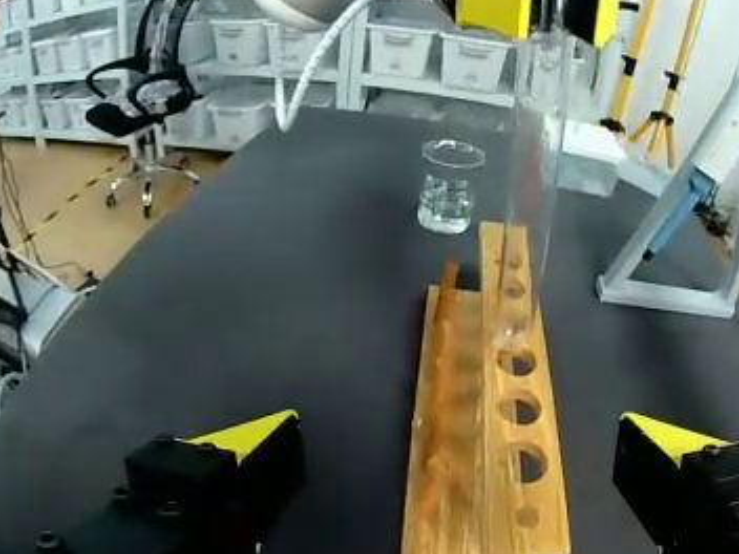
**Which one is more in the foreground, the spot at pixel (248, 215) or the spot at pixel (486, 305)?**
spot at pixel (486, 305)

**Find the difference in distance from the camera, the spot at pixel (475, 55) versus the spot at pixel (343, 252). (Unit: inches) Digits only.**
46.6

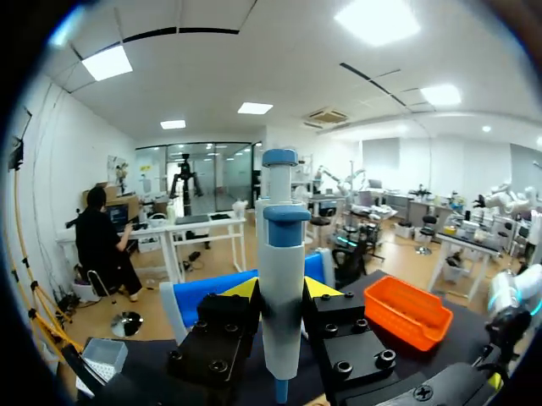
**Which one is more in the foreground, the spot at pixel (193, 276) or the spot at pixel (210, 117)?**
spot at pixel (193, 276)

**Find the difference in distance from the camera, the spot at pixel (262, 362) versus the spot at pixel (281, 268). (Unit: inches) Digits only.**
9.3

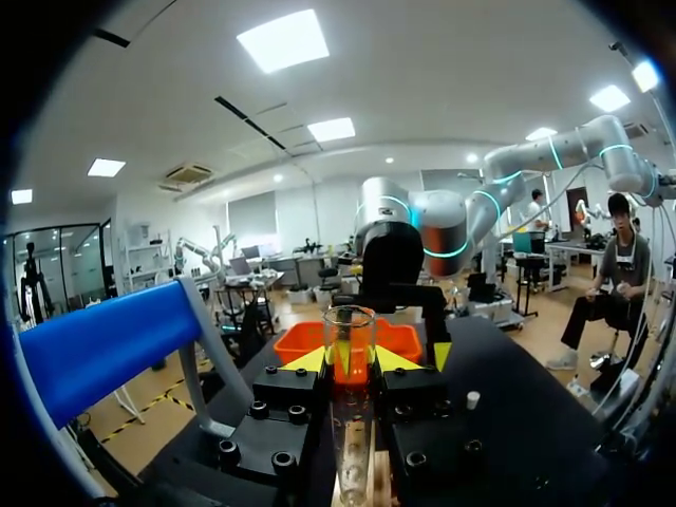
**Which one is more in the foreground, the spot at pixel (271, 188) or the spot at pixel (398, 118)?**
spot at pixel (398, 118)

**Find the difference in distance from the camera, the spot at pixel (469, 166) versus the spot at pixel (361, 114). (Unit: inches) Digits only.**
79.4

